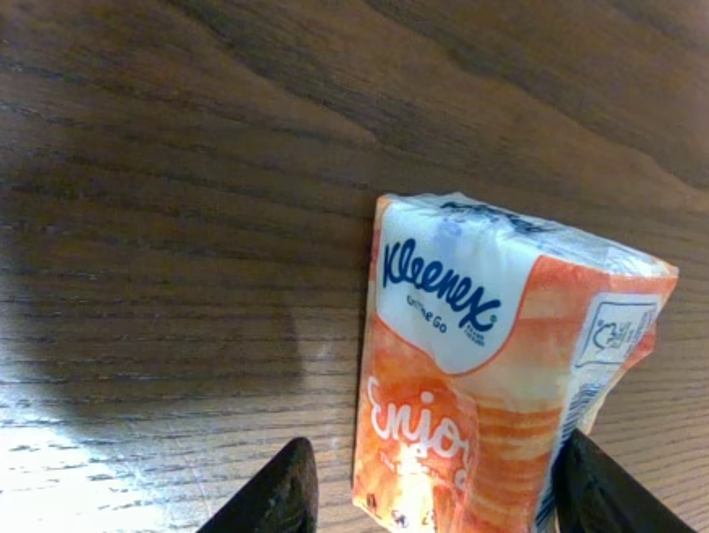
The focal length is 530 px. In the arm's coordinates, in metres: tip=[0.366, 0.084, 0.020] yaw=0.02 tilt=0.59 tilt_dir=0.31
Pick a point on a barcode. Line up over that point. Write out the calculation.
Barcode: pixel (586, 394)
Going straight down, the gripper lands at: (420, 479)
Offset right in the image ≈ 0.014 m
Offset up in the image ≈ 0.023 m
Image right, in the arm's axes = (cos(yaw), sin(yaw)) = (cos(0.02), sin(0.02)) = (1.000, 0.020)
Image up, in the arm's axes = (-sin(yaw), cos(yaw)) = (-0.020, 1.000)
Move = offset right * image right + offset up * image up = 0.014 * (1.000, 0.020) + 0.023 * (-0.020, 1.000) = (0.014, 0.023) m
Target = tip + move = (0.366, 0.084) + (0.014, 0.023) = (0.380, 0.107) m
Length of the move = sqrt(0.014^2 + 0.023^2) = 0.027 m
Lined up before the move (within 0.02 m)? 0.027 >= 0.02, so no
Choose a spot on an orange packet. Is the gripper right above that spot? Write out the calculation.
Orange packet: pixel (515, 304)
Going straight down, the gripper lands at: (420, 479)
Offset right in the image ≈ 0.006 m
Offset up in the image ≈ 0.036 m
Image right, in the arm's axes = (cos(yaw), sin(yaw)) = (cos(0.02), sin(0.02)) = (1.000, 0.020)
Image up, in the arm's axes = (-sin(yaw), cos(yaw)) = (-0.020, 1.000)
Move = offset right * image right + offset up * image up = 0.006 * (1.000, 0.020) + 0.036 * (-0.020, 1.000) = (0.005, 0.036) m
Target = tip + move = (0.366, 0.084) + (0.005, 0.036) = (0.371, 0.120) m
Length of the move = sqrt(0.005^2 + 0.036^2) = 0.036 m
Lined up (within 0.02 m)? 0.036 >= 0.02, so no
